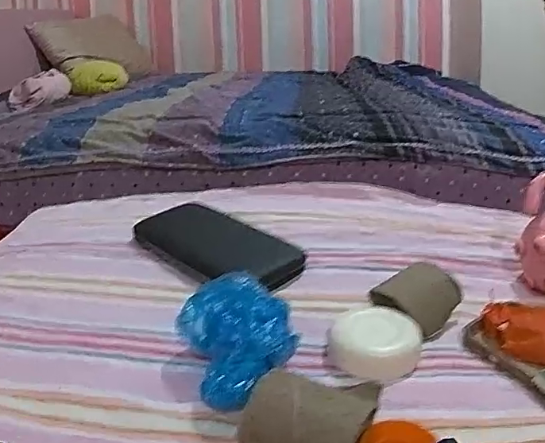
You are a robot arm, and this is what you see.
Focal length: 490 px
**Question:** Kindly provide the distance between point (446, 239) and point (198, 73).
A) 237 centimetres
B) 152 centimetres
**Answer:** A

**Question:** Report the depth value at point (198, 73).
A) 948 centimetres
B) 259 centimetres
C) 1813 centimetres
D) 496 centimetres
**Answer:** B

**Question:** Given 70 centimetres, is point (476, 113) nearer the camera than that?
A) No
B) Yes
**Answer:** A

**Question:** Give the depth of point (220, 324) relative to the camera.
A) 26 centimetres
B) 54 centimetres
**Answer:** A

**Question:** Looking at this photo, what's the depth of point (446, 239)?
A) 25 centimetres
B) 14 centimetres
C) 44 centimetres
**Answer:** C

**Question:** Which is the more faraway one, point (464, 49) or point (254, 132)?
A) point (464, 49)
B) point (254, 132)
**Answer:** A

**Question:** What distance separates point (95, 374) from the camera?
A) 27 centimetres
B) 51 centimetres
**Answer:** A

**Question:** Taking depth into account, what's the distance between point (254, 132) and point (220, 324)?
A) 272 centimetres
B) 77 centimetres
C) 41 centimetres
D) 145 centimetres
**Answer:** B

